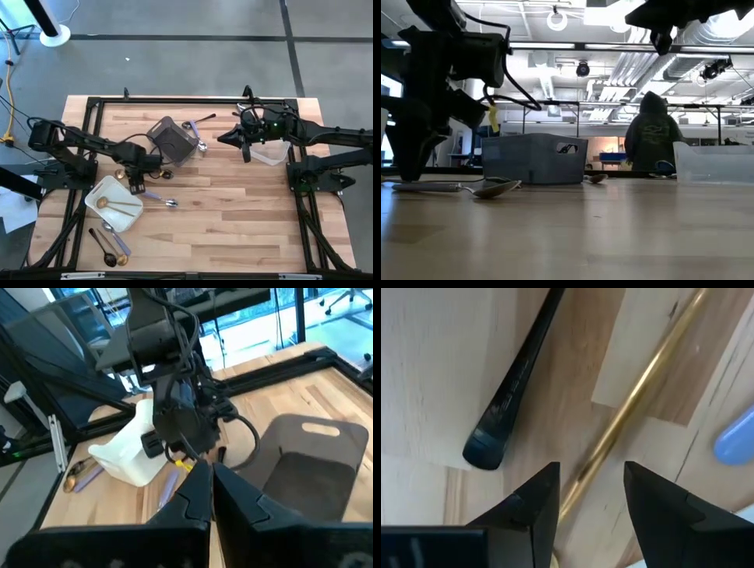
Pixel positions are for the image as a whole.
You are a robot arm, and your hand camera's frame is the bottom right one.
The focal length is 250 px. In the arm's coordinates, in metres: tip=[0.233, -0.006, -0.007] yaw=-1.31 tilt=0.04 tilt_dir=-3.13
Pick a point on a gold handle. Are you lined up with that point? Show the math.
Gold handle: at (633, 405)
Spot straight below the gripper: (593, 466)
Gap right in the image ≈ 0.016 m
Gap up in the image ≈ 0.030 m
Image right, in the arm's axes = (cos(yaw), sin(yaw)) = (cos(-1.31), sin(-1.31)) = (0.258, -0.966)
Image up, in the arm's axes = (-sin(yaw), cos(yaw)) = (0.966, 0.258)
Move = gap right × image right + gap up × image up = 0.016 × (0.258, -0.966) + 0.030 × (0.966, 0.258) = (0.033, -0.008) m
New position = tip + move = (0.233, -0.006) + (0.033, -0.008) = (0.266, -0.014) m
Distance to move = √(0.033² + (-0.008)²) = 0.034 m
Lined up (within 0.02 m)? 0.034 ≥ 0.02, so no
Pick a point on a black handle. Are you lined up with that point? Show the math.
Black handle: at (515, 380)
Spot straight below the gripper: (593, 466)
Gap right in the image ≈ -0.031 m
Gap up in the image ≈ 0.040 m
Image right, in the arm's axes = (cos(yaw), sin(yaw)) = (cos(-1.31), sin(-1.31)) = (0.258, -0.966)
Image up, in the arm's axes = (-sin(yaw), cos(yaw)) = (0.966, 0.258)
Move = gap right × image right + gap up × image up = -0.031 × (0.258, -0.966) + 0.040 × (0.966, 0.258) = (0.031, 0.040) m
New position = tip + move = (0.233, -0.006) + (0.031, 0.040) = (0.264, 0.034) m
Distance to move = √(0.031² + 0.040²) = 0.051 m
Lined up (within 0.02 m)? 0.051 ≥ 0.02, so no
